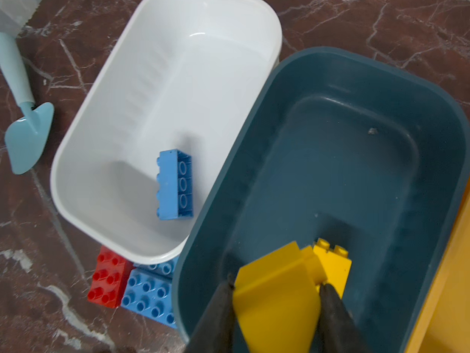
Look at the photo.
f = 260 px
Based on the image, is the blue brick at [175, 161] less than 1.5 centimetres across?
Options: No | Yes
No
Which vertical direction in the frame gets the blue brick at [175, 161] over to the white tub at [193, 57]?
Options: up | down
up
